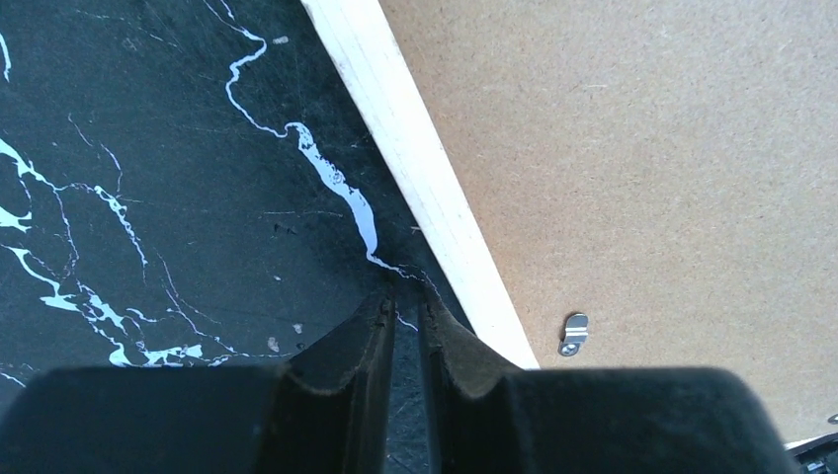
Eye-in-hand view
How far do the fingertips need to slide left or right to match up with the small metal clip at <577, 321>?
6.3 cm right.
